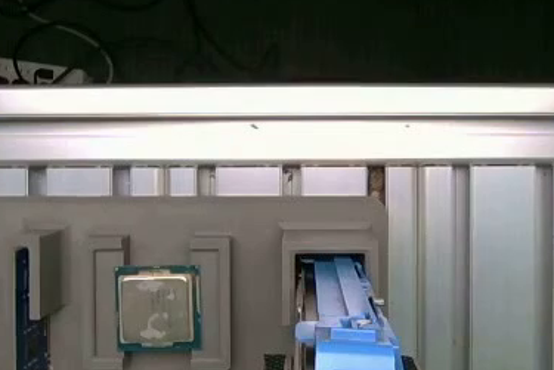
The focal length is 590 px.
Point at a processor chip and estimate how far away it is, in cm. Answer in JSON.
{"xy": [157, 298], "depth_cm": 25.5}
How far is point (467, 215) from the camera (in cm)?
27.7
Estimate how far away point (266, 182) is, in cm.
27.5
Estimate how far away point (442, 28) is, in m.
1.11
